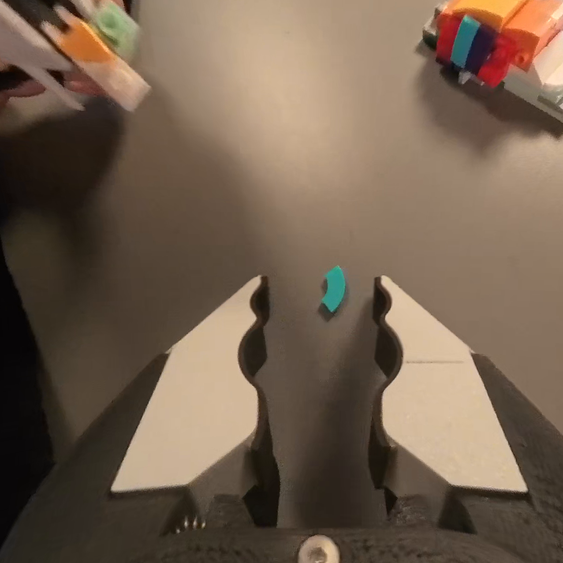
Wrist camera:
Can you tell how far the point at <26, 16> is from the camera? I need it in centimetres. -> Roughly 9.4 cm from the viewpoint.
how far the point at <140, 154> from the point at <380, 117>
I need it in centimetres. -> ~13.8 cm
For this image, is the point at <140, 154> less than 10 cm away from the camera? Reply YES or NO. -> NO.
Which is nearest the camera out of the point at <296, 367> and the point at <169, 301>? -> That's the point at <296, 367>.
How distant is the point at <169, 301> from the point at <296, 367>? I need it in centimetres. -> 7.8 cm
